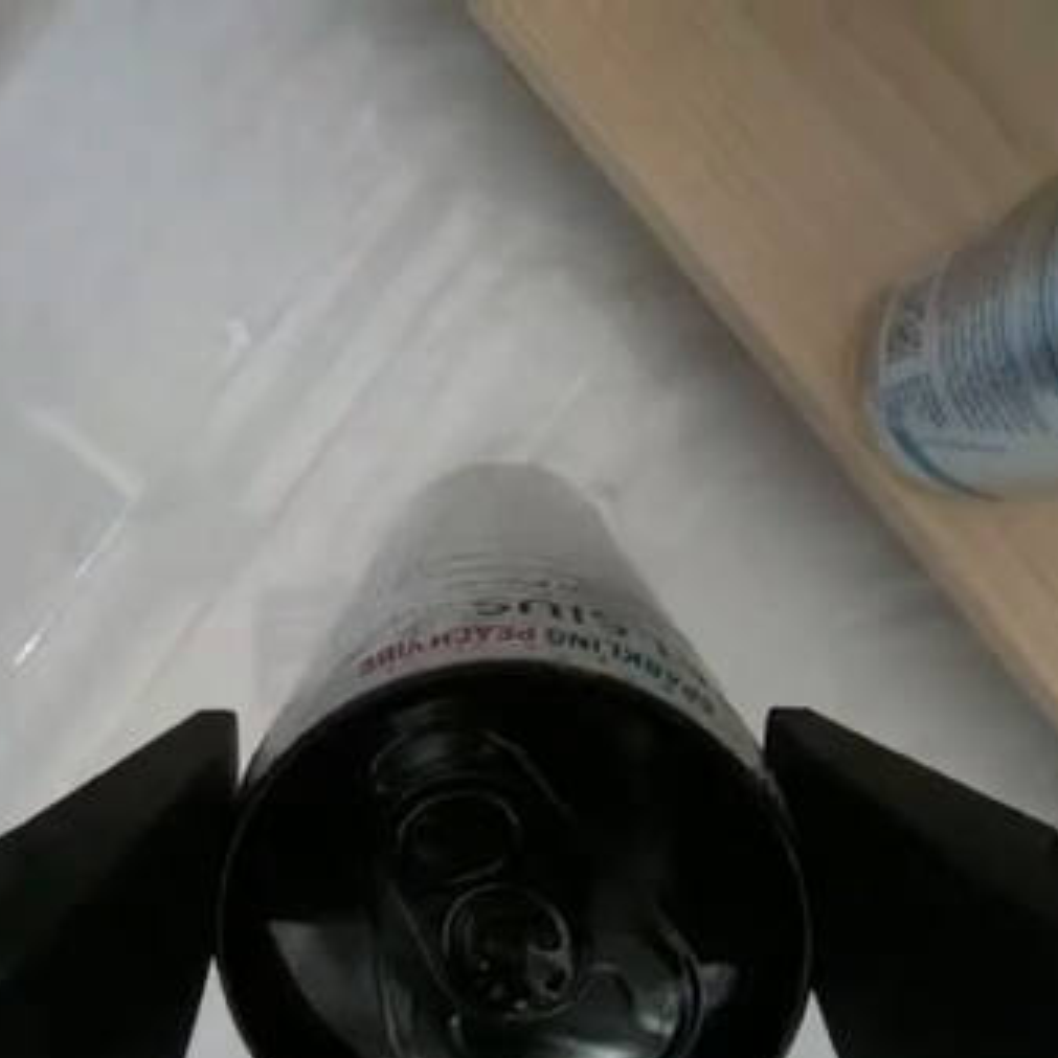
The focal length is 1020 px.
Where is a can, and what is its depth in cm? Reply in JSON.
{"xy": [513, 915], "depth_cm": 9.2}
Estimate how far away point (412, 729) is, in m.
0.09
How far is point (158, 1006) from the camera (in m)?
0.08
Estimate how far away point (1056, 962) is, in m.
0.06
